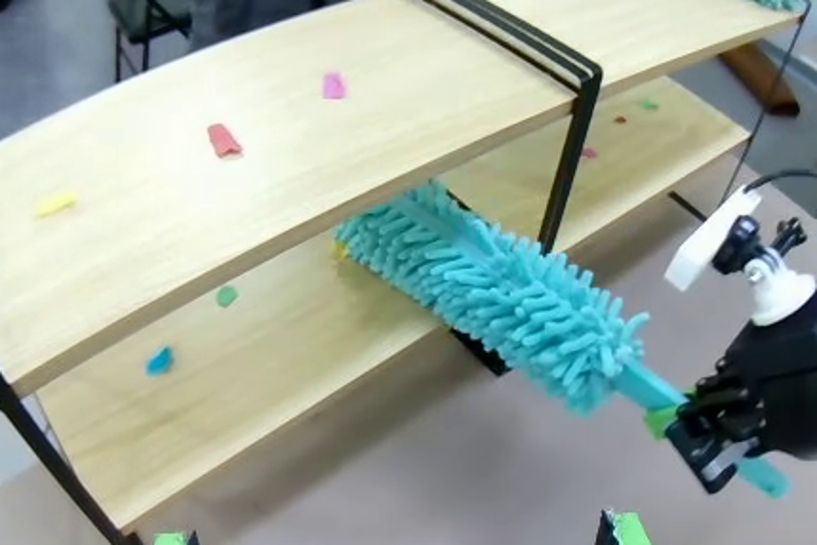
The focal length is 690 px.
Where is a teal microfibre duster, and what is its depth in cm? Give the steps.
Location: (526, 303)
Edges: (489, 347), (554, 253)
Size in pixels = sqrt((554 - 489)**2 + (347 - 253)**2) = 114 px
Physical size ~ 8.1 cm
Depth = focal length * physical size / size in pixels = 690 * 8.1 / 114 = 49.0 cm
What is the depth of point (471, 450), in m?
0.667
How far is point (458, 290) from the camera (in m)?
0.482
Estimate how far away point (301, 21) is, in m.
0.476
